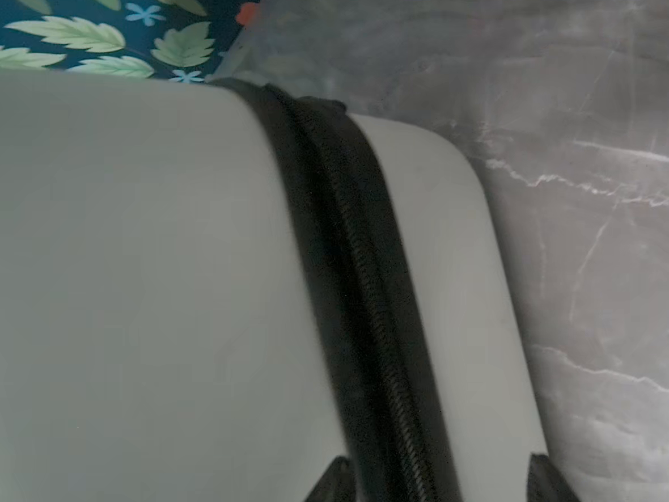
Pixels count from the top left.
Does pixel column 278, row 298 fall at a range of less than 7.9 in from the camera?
Yes.
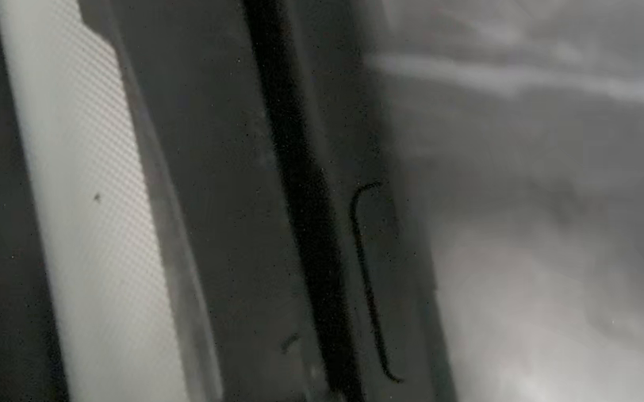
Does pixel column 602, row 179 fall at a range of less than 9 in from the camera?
Yes.
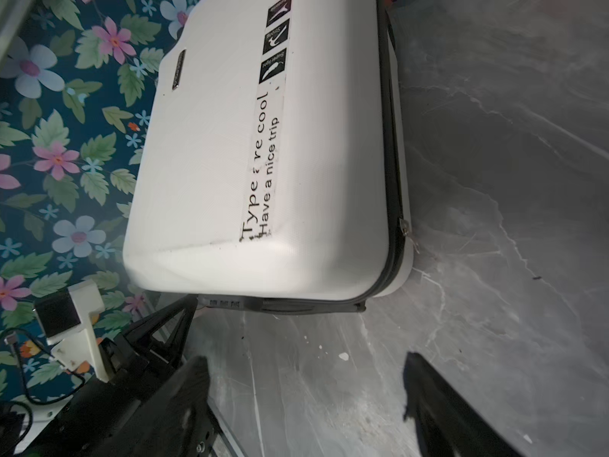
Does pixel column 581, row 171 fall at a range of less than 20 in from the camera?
Yes.
